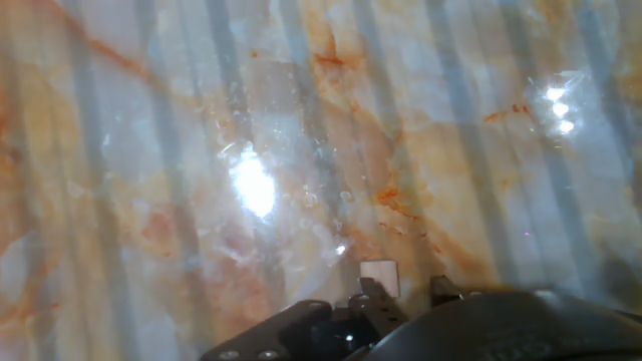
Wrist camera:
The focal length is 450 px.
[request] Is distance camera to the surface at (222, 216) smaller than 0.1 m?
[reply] No
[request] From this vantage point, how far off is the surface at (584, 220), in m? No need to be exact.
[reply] Roughly 0.27 m.
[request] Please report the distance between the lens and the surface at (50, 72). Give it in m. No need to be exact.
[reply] 0.29 m, roughly.
